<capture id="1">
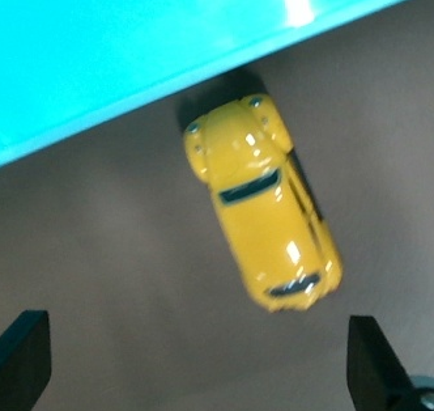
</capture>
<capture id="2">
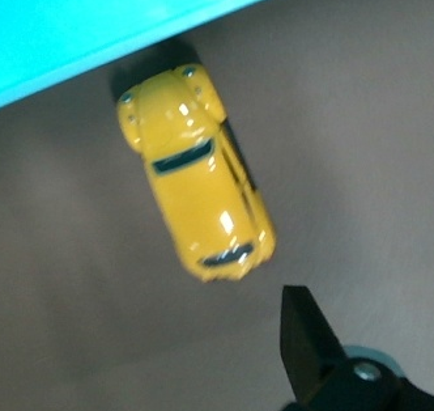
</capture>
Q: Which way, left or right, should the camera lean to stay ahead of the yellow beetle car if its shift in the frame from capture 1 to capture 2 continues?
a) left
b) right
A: a
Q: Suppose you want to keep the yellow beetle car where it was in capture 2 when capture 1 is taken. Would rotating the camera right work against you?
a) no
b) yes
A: a
